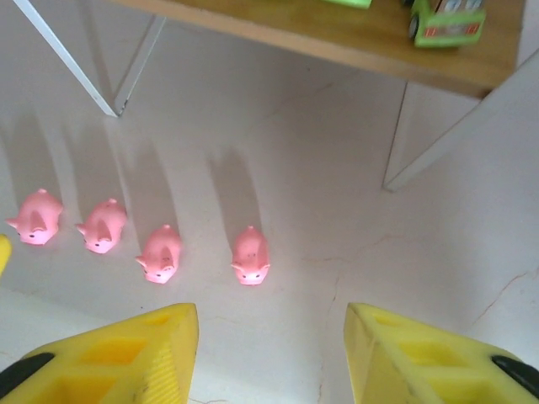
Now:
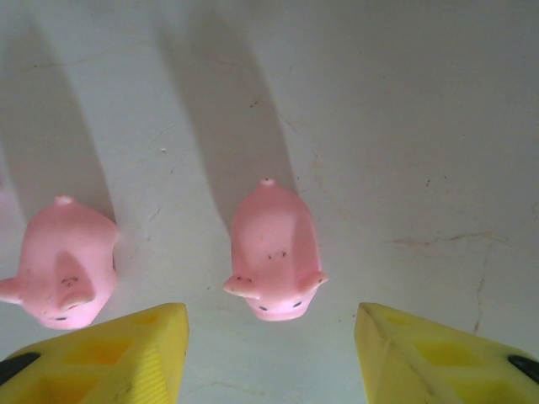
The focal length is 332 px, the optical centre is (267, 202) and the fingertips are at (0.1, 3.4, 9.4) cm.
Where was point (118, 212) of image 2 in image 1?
[181, 236]
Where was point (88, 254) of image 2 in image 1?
[174, 249]
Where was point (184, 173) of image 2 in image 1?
[213, 221]
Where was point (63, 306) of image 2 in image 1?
[162, 268]
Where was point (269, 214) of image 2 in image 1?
[250, 238]
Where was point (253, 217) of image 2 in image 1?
[243, 239]
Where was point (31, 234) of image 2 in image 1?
[152, 238]
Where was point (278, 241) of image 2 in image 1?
[252, 249]
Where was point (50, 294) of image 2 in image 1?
[158, 263]
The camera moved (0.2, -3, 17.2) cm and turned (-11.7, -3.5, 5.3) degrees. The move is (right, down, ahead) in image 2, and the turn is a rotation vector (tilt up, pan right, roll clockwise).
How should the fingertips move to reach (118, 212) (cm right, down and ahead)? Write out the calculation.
Match in image 1: (181, 236)
Lens distortion: small
Corrected for the turn = (181, 236) rotated by (11.7, 3.5, -5.3) degrees = (203, 175)
Shift in x = 203 - 118 = 85 px
Pixels from centre = 203 - 267 = -64 px
Depth = (focal length * move right - pixels from centre * move ahead) / shift = (332 * 0.2 - (-64) * 17.2) / 85 = (66.4 - (-1100.8)) / 85 = 1167.2 / 85 = 13.7 cm
Right of the camera = (x - centre x) * depth / focal length = (118 - 267) * 13.7 / 332 = -6.1 cm
Down from the camera = (y - centre y) * depth / focal length = (212 - 202) * 13.7 / 332 = 0.4 cm
Offset = (right, down, depth) - fingertips = (-6.1, 0.4, 13.7) - (0.1, 3.4, 9.4) = (-6.2, -3.0, 4.3) cm
Between the fingers? no
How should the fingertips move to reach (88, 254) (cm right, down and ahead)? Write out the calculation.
Match in image 1: (174, 249)
Lens distortion: small
Corrected for the turn = (174, 249) rotated by (11.7, 3.5, -5.3) degrees = (198, 188)
Shift in x = 198 - 88 = 110 px
Pixels from centre = 198 - 267 = -69 px
Depth = (focal length * move right - pixels from centre * move ahead) / shift = (332 * 0.2 - (-69) * 17.2) / 110 = (66.4 - (-1186.8)) / 110 = 1253.2 / 110 = 11.4 cm
Right of the camera = (x - centre x) * depth / focal length = (88 - 267) * 11.4 / 332 = -6.1 cm
Down from the camera = (y - centre y) * depth / focal length = (254 - 202) * 11.4 / 332 = 1.8 cm
Offset = (right, down, depth) - fingertips = (-6.1, 1.8, 11.4) - (0.1, 3.4, 9.4) = (-6.2, -1.6, 2.0) cm
Between the fingers? no
